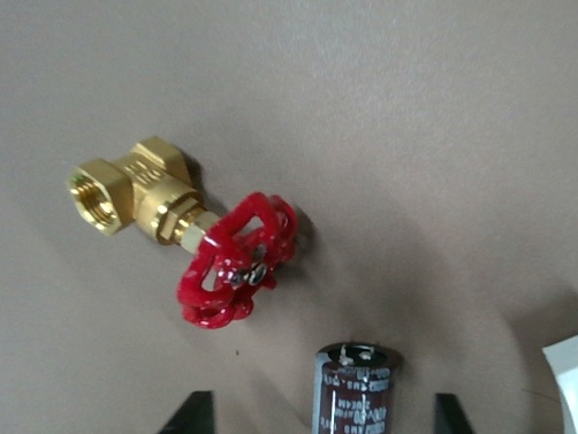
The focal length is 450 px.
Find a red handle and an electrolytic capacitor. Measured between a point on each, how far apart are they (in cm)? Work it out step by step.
Red handle: at (196, 291), depth ≈ 13.3 cm
Electrolytic capacitor: at (350, 413), depth ≈ 15.3 cm
Difference in the image plane ≈ 6.3 cm
Depth difference = 15.3 − 13.3 = 2.0 cm
Total distance = √(difference in the image plane² + depth difference²) = √(6.3² + 2.0²) = 6.6 cm
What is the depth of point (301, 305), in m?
0.179
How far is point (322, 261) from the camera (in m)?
0.175
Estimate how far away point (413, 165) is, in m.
0.163
